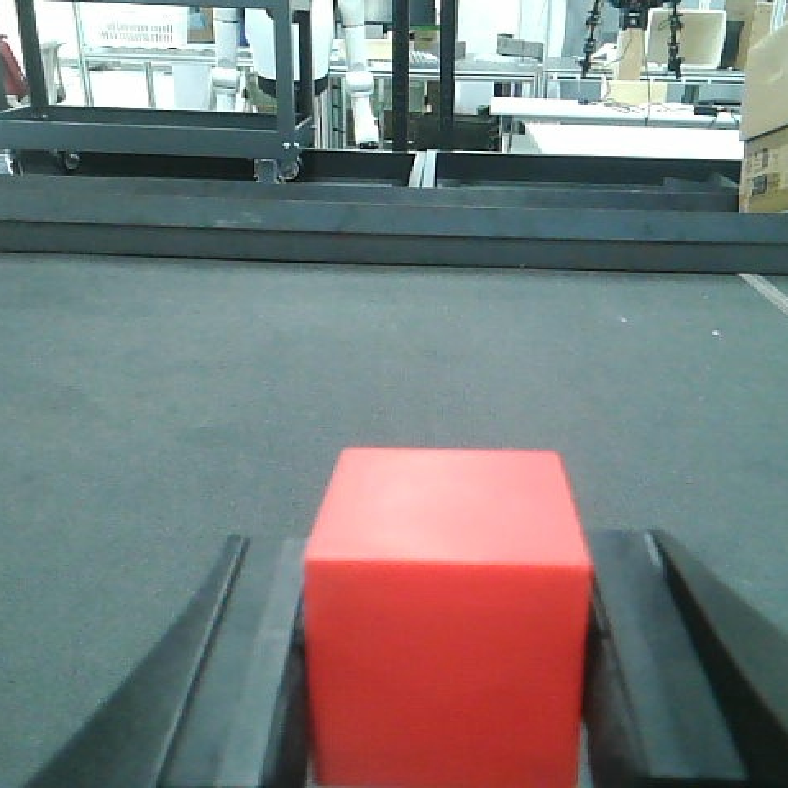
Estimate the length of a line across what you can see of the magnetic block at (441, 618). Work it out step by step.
Actual span ≈ 3.1 cm
Opposite edges: (306, 618), (586, 618)
Span in the image = 586 − 306 = 280 px
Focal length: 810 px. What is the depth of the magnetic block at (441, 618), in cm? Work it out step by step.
Depth = focal length × actual span ÷ span in the image = 810 × 3.1 ÷ 280 = 9.0 cm
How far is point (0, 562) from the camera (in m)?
0.472
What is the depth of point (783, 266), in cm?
100.4
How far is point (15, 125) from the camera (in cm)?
157.3
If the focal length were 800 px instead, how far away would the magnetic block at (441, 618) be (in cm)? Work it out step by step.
Depth = focal length × actual span ÷ span in the image = 800 × 3.1 ÷ 280 = 8.9 cm
